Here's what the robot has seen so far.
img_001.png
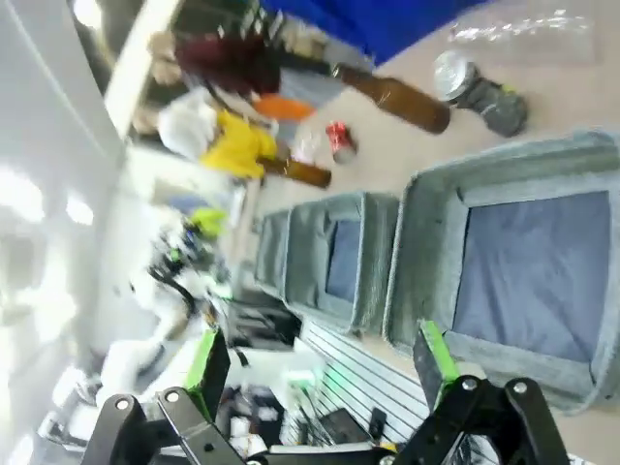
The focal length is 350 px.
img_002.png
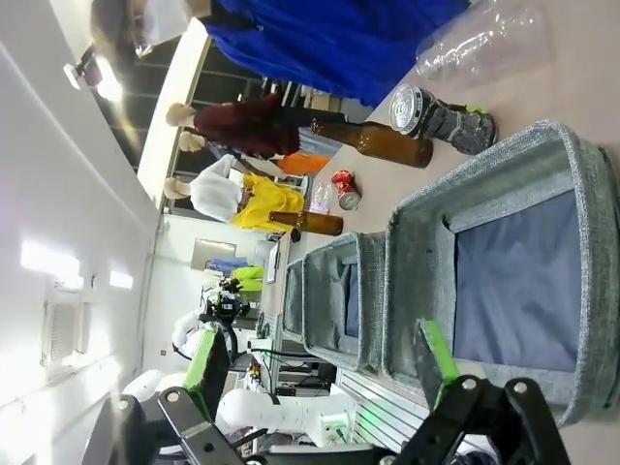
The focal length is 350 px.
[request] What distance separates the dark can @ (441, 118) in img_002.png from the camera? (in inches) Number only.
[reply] 13.9
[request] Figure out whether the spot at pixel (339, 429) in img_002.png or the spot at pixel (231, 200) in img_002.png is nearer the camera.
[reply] spot at pixel (339, 429) in img_002.png
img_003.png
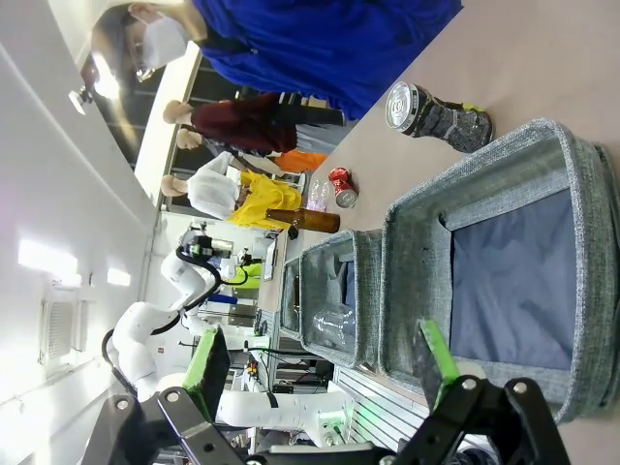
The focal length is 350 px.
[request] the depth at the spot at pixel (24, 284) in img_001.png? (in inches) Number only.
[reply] 88.4
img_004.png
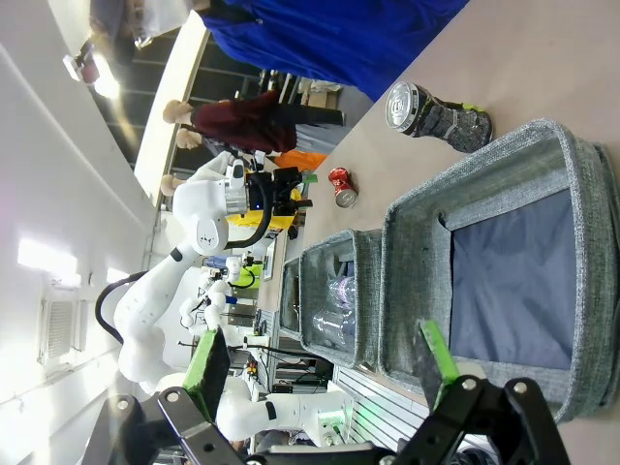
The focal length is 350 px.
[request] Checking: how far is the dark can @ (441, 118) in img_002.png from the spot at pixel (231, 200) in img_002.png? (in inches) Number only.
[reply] 95.3
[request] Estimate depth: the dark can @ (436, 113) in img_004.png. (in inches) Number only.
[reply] 13.9
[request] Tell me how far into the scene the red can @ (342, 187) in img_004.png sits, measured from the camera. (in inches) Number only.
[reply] 33.0
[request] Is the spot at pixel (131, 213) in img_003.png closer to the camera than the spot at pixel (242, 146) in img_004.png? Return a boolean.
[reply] False
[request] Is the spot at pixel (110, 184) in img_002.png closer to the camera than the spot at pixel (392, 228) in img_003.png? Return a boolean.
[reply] False
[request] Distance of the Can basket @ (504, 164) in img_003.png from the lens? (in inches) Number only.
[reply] 11.2
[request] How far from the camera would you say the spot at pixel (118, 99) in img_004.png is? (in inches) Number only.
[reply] 155.5
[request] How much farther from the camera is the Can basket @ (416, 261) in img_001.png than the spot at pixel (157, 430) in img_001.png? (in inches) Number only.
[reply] 13.7
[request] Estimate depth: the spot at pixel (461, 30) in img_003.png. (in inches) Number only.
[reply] 17.4
